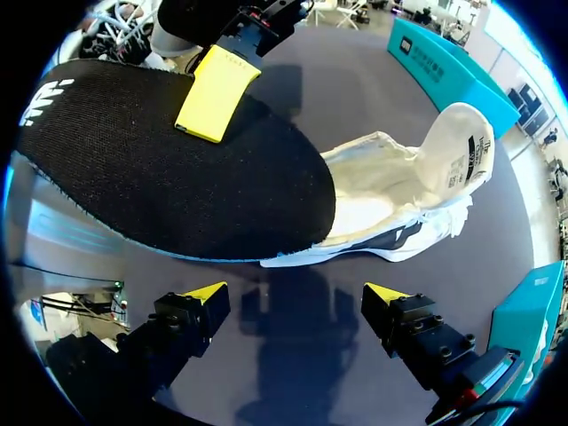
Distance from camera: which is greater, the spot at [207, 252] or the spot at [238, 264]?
The spot at [238, 264]

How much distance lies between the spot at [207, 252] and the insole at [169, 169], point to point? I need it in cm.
About 3.3 cm

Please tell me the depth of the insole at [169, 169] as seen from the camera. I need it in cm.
About 5.4 cm

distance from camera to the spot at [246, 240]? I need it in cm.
About 7.2 cm

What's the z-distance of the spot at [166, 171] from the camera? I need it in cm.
About 5.3 cm

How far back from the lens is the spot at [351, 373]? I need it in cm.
About 16.5 cm

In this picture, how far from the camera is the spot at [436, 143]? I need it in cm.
About 10.0 cm

